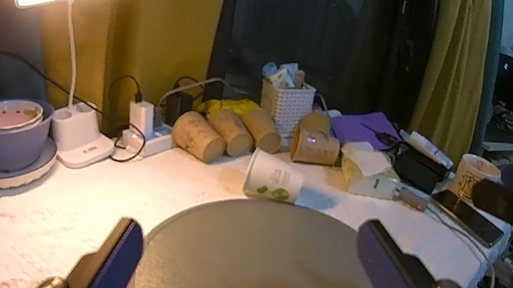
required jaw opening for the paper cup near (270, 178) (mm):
82
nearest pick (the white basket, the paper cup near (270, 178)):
paper cup
